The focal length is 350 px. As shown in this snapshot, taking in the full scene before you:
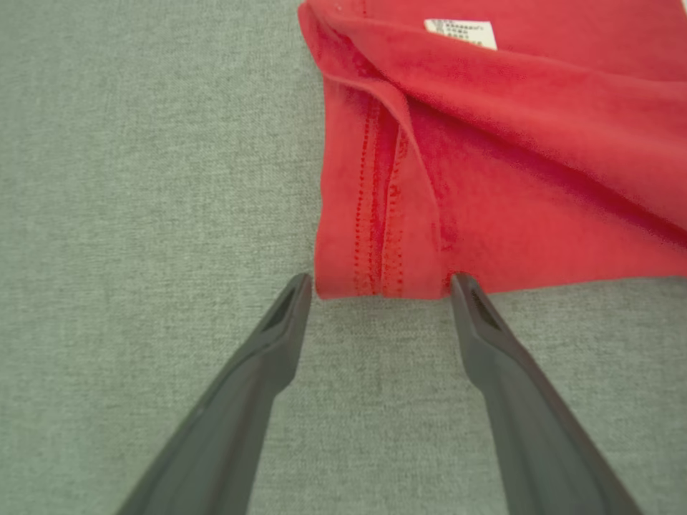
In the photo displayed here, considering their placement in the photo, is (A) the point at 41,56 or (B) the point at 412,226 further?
(A) the point at 41,56

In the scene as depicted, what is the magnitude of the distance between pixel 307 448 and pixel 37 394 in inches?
3.98

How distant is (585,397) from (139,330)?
14.7cm

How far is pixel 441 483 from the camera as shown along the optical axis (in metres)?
0.104

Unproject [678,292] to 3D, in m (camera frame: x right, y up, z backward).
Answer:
(0.106, -0.012, -0.099)

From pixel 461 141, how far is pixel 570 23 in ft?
0.216

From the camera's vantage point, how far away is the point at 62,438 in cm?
12.8

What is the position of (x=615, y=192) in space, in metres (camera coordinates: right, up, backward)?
(0.082, 0.020, -0.097)

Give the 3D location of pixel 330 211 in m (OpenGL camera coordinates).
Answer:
(-0.004, 0.015, -0.113)

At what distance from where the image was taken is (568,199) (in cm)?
10.3

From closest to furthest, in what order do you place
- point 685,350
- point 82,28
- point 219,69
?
point 685,350 → point 219,69 → point 82,28

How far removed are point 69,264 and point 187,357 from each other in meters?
0.060

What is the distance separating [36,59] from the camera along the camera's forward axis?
0.165m

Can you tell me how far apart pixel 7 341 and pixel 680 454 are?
9.17 inches

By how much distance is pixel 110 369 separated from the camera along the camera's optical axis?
0.128 m

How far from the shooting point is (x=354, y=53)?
11.9 cm

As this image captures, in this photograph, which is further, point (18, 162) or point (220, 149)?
point (18, 162)

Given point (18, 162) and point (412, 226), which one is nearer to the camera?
point (412, 226)

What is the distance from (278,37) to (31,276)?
13.2cm

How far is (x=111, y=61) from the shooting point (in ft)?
0.501

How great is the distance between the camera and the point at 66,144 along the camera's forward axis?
14.7cm

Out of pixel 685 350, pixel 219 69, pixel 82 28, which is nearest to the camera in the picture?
pixel 685 350

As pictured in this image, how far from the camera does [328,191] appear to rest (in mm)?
115
